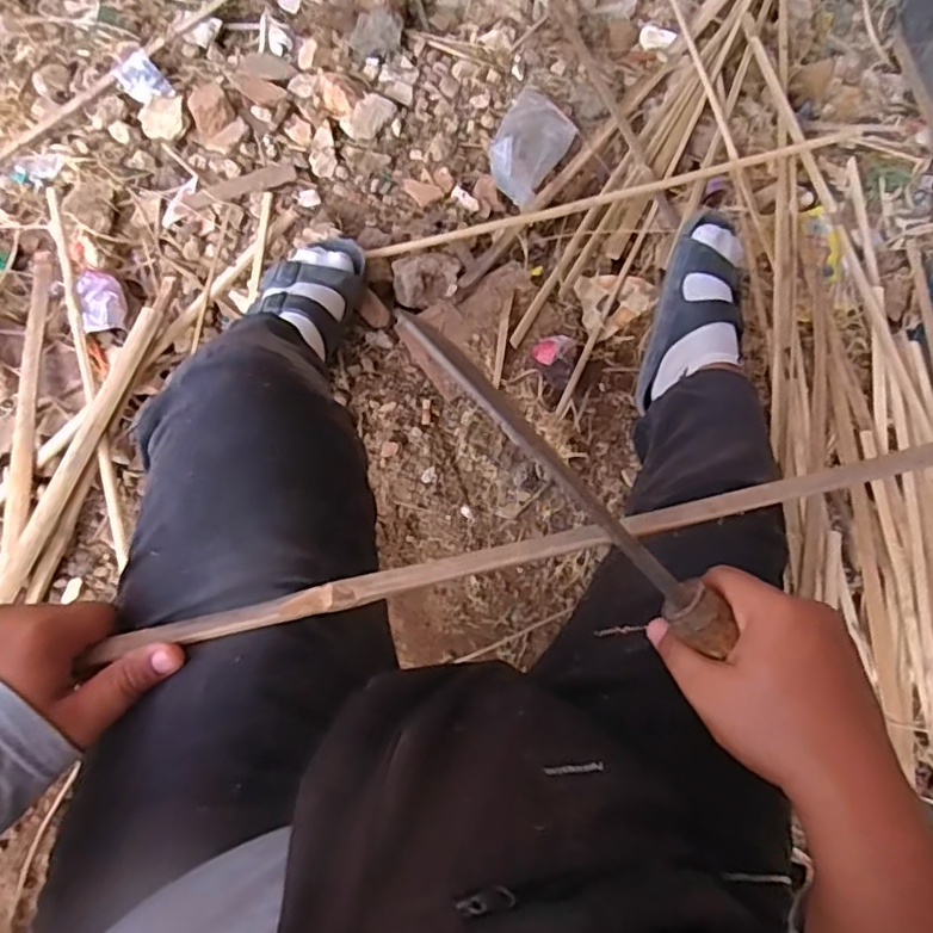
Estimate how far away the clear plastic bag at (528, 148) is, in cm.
103.6
